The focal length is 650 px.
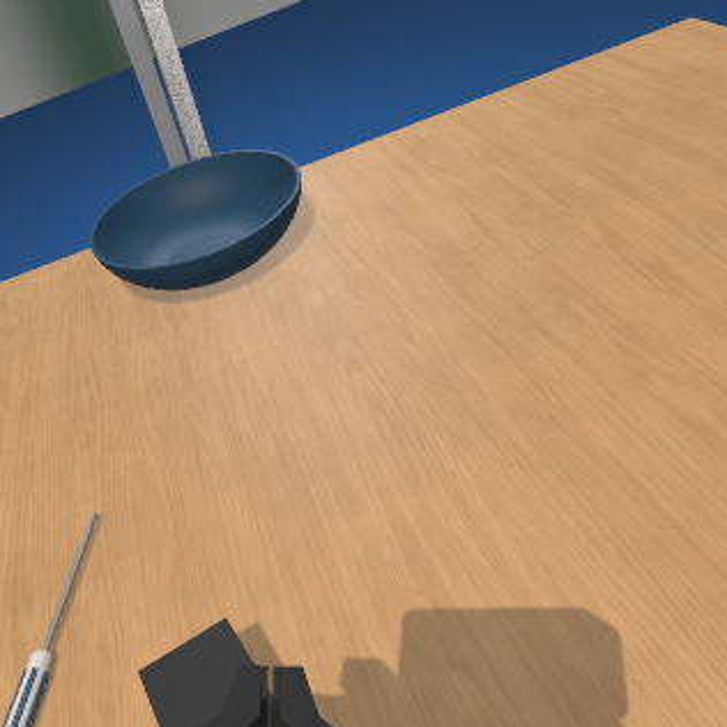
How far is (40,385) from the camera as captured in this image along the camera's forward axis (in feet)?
1.42

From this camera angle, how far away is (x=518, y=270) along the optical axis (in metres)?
0.43

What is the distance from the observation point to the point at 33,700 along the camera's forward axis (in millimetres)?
244

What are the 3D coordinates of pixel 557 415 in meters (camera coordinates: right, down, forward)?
(0.093, 0.027, 0.338)

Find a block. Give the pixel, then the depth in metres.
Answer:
(199, 695), 0.207 metres

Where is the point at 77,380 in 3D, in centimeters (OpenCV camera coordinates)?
(-19.7, 1.0, 42.8)

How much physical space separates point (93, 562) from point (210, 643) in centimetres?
11.8

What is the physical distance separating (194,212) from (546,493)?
0.39 m

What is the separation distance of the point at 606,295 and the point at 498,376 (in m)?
0.09

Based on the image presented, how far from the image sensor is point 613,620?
0.25m

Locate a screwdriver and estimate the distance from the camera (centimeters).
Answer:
[33, 684], 24.8 centimeters

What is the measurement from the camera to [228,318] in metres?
0.45

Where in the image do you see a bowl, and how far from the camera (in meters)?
[199, 219], 0.556 meters

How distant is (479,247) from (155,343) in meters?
0.23

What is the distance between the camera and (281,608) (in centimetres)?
27.4

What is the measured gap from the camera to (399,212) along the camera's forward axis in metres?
0.52

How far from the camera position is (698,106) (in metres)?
0.55
